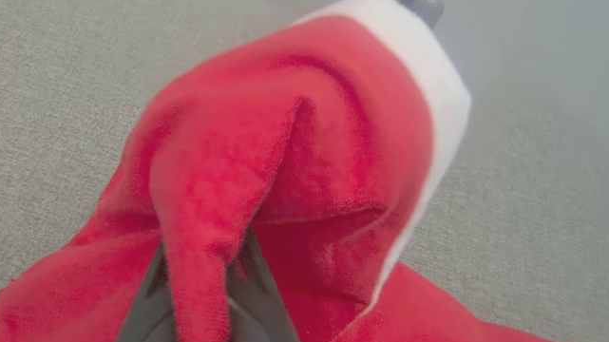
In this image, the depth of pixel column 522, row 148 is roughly 0.35 meters.
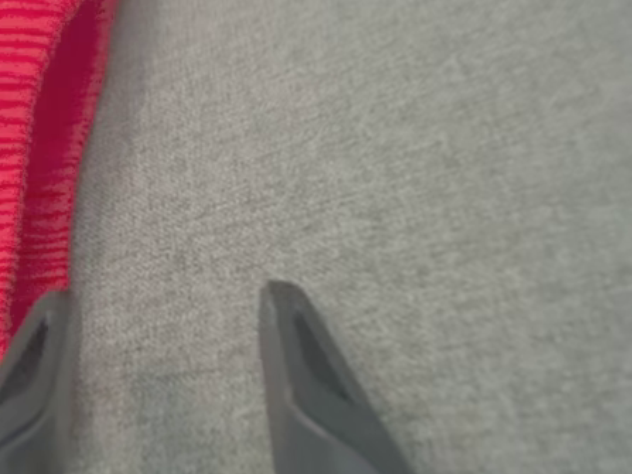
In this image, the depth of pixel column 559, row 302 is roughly 0.10 meters.
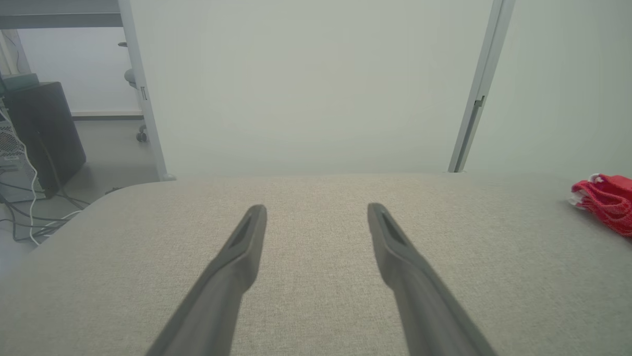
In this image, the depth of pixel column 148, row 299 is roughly 0.25 meters.
